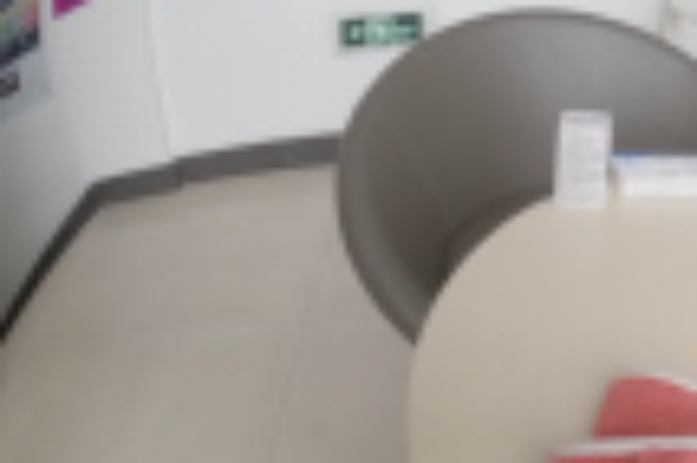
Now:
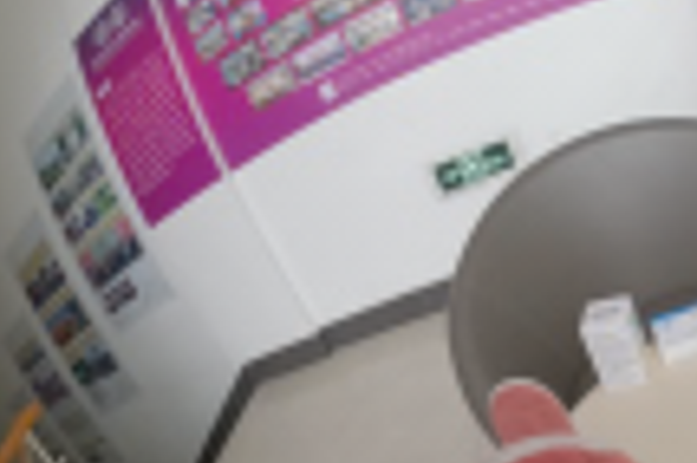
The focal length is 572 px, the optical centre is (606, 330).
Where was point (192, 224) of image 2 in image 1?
[92, 22]
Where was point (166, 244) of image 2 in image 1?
[62, 38]
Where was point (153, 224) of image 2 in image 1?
[57, 15]
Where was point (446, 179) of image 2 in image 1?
[349, 35]
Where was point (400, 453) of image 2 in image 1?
[226, 299]
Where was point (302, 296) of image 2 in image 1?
[168, 121]
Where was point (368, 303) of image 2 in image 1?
[228, 142]
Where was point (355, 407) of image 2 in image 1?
[188, 245]
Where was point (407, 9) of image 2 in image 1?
out of view
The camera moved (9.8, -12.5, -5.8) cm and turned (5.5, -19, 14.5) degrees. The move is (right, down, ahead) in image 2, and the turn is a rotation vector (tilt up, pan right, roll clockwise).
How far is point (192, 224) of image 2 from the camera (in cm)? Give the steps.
Same point in image 1: (92, 22)
Lens distortion: too large to triangulate
Estimated depth ≈ 218.6 cm
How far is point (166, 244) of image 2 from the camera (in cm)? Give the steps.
Same point in image 1: (62, 38)
Lens distortion: too large to triangulate
Estimated depth ≈ 220.9 cm
